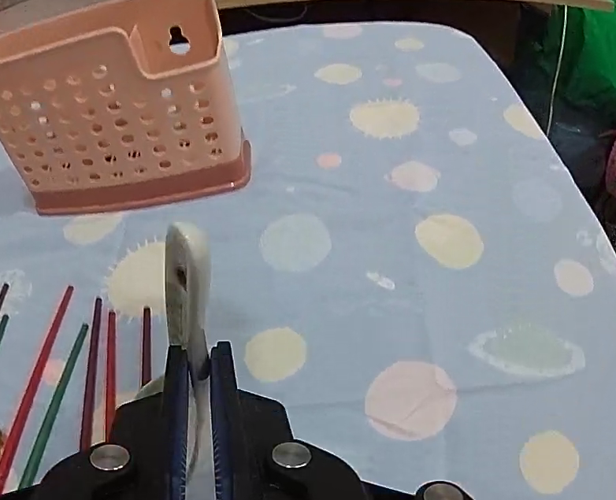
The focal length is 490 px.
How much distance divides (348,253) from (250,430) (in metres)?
0.23

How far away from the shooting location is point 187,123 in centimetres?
31.9

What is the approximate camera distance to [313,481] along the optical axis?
6.9 cm

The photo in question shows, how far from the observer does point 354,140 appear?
39.4 centimetres

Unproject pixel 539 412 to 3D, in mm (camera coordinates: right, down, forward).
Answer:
(130, 86, 235)

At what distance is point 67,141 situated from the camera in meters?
0.31

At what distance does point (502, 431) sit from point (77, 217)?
13.42 inches

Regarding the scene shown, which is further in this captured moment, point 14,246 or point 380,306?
point 14,246

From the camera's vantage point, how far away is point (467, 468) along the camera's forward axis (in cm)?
22.0

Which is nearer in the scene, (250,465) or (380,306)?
(250,465)

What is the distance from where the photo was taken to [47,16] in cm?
63.8

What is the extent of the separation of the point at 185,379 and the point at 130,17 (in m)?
0.30

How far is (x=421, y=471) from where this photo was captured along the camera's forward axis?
0.725 feet

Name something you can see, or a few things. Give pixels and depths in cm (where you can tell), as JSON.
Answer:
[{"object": "light blue spotted cloth", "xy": [434, 311], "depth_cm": 28.2}, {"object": "white ceramic spoon", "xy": [186, 287]}]

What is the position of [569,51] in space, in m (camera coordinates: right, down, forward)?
(0.502, -0.348, 0.752)

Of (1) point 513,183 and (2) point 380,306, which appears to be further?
(1) point 513,183

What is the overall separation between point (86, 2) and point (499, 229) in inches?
27.19

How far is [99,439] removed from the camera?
0.24 meters
